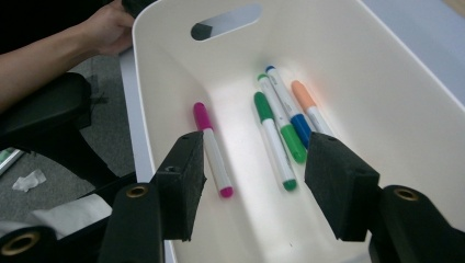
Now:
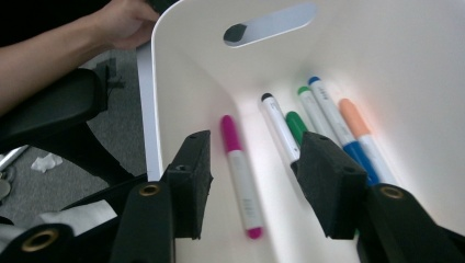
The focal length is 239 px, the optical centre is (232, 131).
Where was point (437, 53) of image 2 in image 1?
[344, 33]
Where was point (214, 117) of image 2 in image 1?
[189, 105]
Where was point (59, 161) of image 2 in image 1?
[43, 179]
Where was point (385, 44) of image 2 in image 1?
[316, 32]
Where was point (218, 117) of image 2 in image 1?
[192, 104]
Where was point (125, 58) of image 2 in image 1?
[107, 75]
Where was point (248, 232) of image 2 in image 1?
[222, 192]
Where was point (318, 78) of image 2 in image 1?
[273, 66]
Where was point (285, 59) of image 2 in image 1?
[245, 51]
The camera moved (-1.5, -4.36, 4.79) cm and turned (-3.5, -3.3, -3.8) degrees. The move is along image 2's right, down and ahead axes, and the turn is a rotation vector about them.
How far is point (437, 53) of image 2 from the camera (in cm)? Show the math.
In image 1: (344, 33)
Lens distortion: small
Without the rotation = (344, 33) rotated by (3.5, 3.3, 3.8) degrees = (372, 21)
Shift in x = 372 − 437 = -65 px
Pixels from centre = 372 − 232 = 140 px
Depth = (focal length × move right − pixels from centre × move ahead) ÷ shift = (239 × (-1.5) − 140 × 4.79) ÷ (-65) = (-358.5 − 670.6) ÷ (-65) = -1029.1 ÷ (-65) = 15.8 cm
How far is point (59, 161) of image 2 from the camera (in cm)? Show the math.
In image 1: (43, 179)
Lens distortion: small
Without the rotation = (43, 179) rotated by (3.5, 3.3, 3.8) degrees = (64, 151)
Shift in y = 151 − 161 = -10 px
Pixels from centre = 151 − 131 = 20 px
Depth = (focal length × move down − pixels from centre × move ahead) ÷ shift = (239 × (-4.36) − 20 × 4.79) ÷ (-10) = (-1042.04 − 95.8) ÷ (-10) = -1137.84 ÷ (-10) = 113.8 cm
